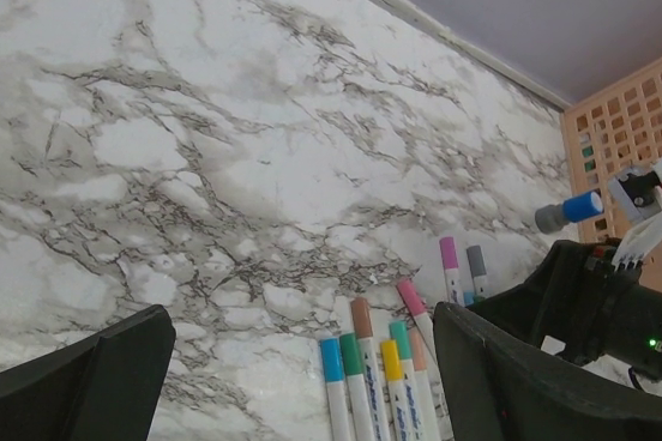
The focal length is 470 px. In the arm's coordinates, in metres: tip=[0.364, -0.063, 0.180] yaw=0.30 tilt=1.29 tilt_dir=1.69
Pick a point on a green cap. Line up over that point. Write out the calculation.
Green cap: pixel (350, 351)
Spot straight below the gripper: (167, 371)
Error right in the image: about 0.128 m
Error up in the image: about 0.020 m
Image right, in the arm's axes = (cos(yaw), sin(yaw)) = (cos(0.30), sin(0.30)) = (0.955, 0.296)
Image up, in the arm's axes = (-sin(yaw), cos(yaw)) = (-0.296, 0.955)
Move = error right * image right + error up * image up = 0.128 * (0.955, 0.296) + 0.020 * (-0.296, 0.955) = (0.116, 0.057) m
Goal = tip + move = (0.364, -0.063) + (0.116, 0.057) = (0.480, -0.006) m
Distance to move = sqrt(0.116^2 + 0.057^2) = 0.129 m
Lined up before moving (within 0.02 m)? 0.129 >= 0.02, so no
